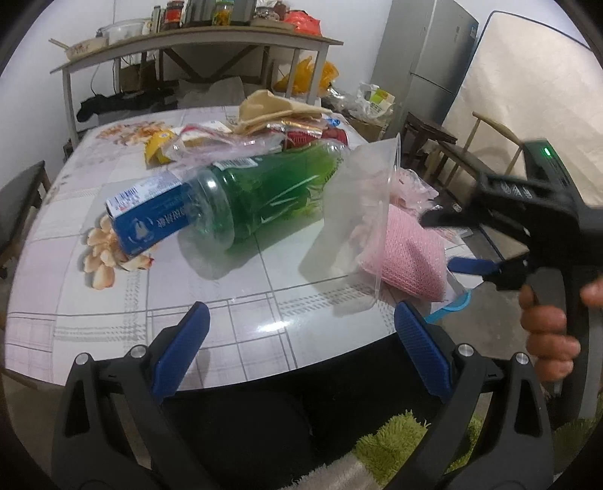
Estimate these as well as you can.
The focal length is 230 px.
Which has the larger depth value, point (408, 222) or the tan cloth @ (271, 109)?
the tan cloth @ (271, 109)
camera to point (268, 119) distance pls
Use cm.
25.6 cm
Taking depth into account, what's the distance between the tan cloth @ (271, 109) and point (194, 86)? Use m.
1.195 m
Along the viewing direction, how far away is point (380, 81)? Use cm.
166.9 cm
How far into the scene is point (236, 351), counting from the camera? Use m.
0.137 m
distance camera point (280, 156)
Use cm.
19.6 cm
